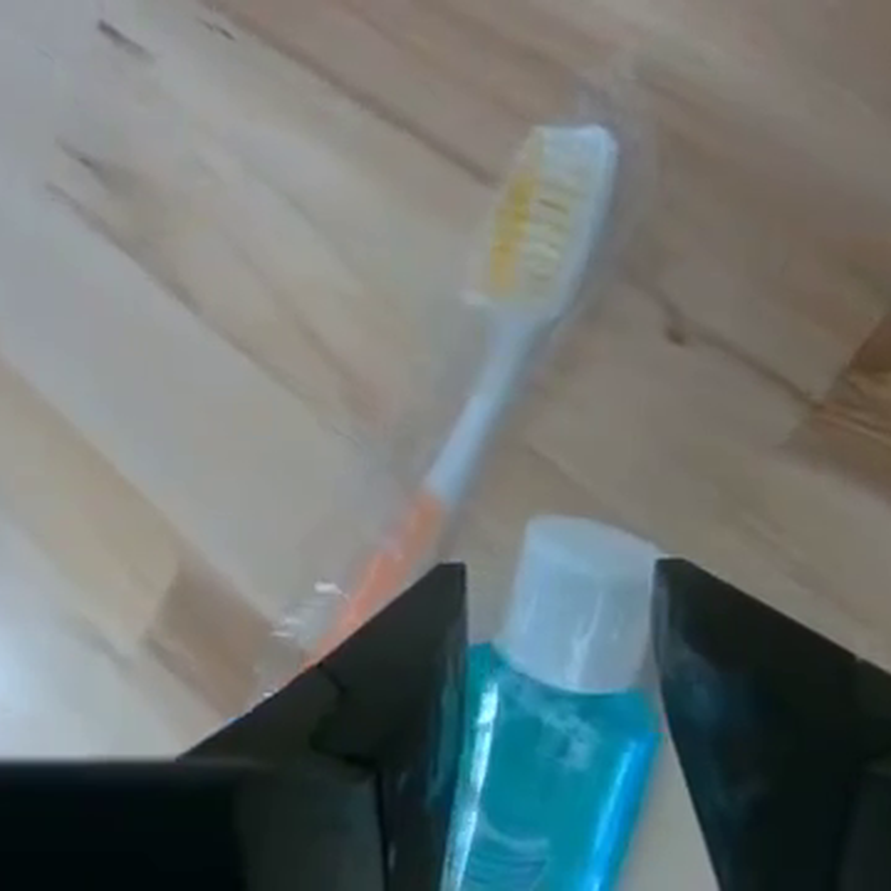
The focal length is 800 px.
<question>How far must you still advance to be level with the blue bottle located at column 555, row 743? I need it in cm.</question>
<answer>Approximately 0.7 centimetres.</answer>
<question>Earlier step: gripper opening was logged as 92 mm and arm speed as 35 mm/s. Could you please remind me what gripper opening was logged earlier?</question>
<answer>The gripper opening was logged as 92 mm.</answer>
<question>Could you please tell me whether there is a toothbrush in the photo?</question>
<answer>Yes, there is a toothbrush in the photo.</answer>
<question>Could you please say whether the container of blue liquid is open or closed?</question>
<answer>It is closed, with its cap on.</answer>
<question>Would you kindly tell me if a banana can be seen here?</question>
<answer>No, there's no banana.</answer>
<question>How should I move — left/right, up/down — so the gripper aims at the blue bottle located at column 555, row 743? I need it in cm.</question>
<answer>0.1 centimetres to the left and 3.2 centimetres down should do it.</answer>
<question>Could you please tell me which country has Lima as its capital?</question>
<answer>Lima is the capital of Peru.</answer>
